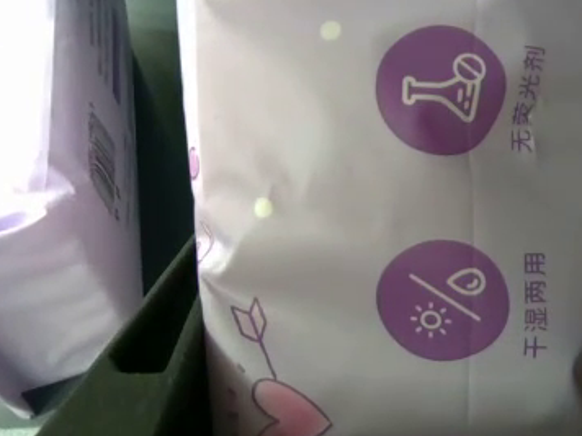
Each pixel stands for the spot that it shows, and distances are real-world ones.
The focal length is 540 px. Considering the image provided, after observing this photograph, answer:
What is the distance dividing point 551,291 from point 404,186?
1.17 inches

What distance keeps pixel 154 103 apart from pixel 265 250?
0.701ft

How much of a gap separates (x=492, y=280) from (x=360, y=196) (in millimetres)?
25

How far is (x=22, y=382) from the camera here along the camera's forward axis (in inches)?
8.18

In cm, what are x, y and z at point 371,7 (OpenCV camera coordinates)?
(1.2, -3.1, 8.0)

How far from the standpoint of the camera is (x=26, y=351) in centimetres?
19.2

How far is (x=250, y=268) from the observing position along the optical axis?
87 mm

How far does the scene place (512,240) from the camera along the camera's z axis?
0.08 metres

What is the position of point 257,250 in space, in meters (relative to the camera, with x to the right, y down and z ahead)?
(-0.005, 0.005, 0.086)

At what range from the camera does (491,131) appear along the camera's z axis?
0.08 meters

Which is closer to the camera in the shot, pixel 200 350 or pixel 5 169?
pixel 200 350

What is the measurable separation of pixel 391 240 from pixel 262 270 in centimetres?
2.1

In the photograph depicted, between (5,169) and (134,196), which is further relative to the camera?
(134,196)

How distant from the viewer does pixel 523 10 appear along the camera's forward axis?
7.8 cm

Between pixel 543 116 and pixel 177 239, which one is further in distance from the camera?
pixel 177 239

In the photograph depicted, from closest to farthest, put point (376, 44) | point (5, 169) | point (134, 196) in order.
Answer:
1. point (376, 44)
2. point (5, 169)
3. point (134, 196)

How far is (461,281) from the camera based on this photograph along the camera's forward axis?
8.2 cm

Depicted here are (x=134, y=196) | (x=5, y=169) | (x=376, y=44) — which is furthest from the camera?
(x=134, y=196)

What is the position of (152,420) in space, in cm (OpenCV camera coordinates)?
(-1.9, 2.8, 7.5)

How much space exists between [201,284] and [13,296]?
0.10 metres

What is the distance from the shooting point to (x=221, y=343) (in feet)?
0.29

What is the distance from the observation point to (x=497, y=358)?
82mm
